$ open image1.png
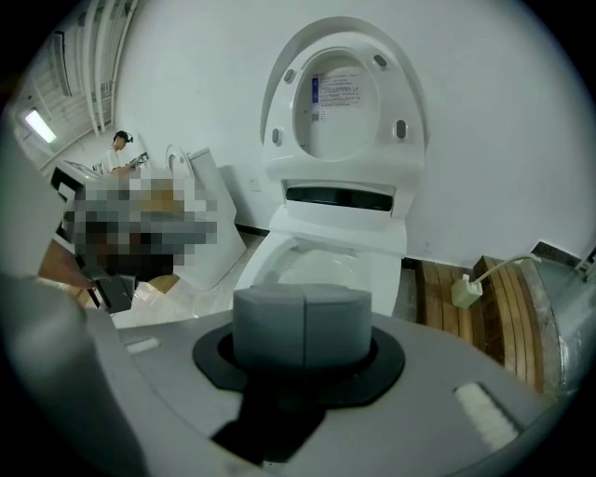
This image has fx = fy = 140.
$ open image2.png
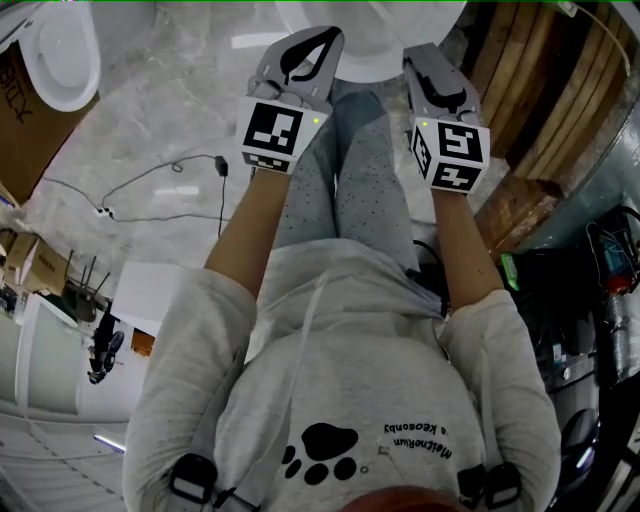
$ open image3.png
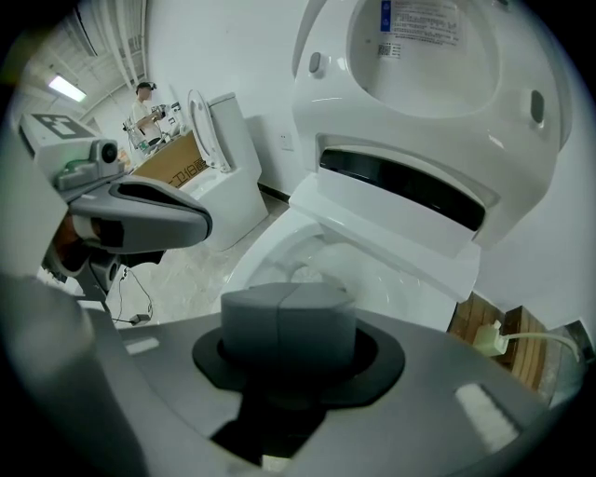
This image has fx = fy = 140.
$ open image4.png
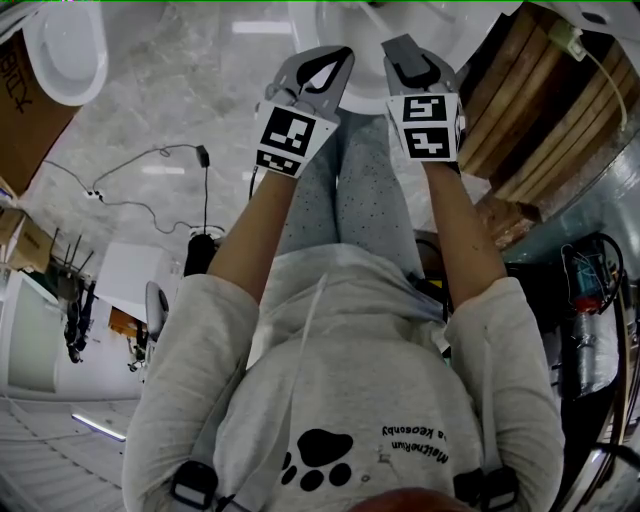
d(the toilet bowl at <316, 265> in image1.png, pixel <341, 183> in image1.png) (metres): 0.301
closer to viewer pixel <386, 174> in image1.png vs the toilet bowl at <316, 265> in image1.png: pixel <386, 174> in image1.png
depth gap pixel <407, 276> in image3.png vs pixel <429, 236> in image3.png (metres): 0.054
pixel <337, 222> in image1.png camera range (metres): 0.372
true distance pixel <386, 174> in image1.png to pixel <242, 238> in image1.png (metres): 1.124
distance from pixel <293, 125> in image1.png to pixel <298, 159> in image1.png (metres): 0.093
